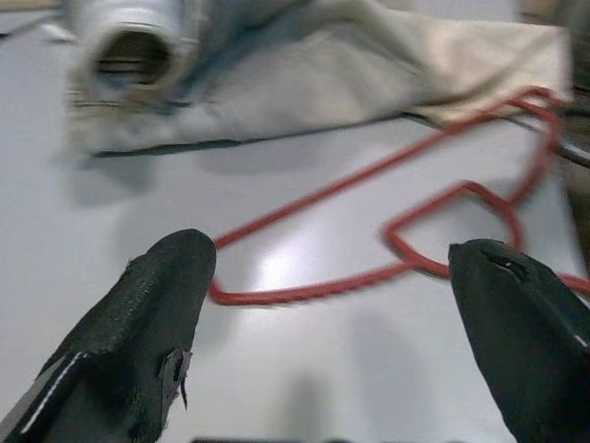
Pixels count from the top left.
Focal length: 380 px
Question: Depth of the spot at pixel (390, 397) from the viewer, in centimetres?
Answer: 16.4 centimetres.

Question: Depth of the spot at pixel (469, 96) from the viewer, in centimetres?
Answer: 33.0 centimetres.

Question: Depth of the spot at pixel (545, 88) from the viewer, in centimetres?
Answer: 32.4 centimetres.

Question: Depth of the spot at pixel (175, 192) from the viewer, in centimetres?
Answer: 27.4 centimetres.

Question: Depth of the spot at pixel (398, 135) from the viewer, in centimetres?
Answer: 31.0 centimetres.

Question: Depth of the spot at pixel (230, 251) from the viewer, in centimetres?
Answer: 23.0 centimetres.

